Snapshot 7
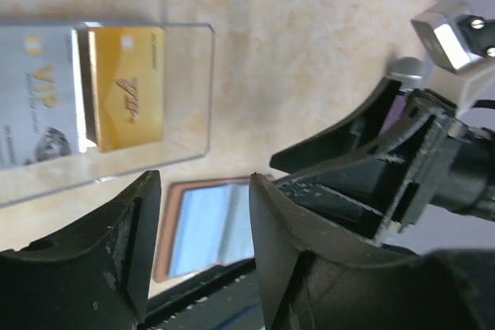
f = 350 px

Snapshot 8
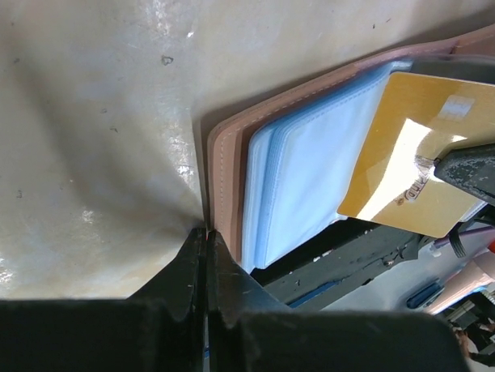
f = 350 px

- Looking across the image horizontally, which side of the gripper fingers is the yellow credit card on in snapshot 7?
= left
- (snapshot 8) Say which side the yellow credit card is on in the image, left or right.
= right
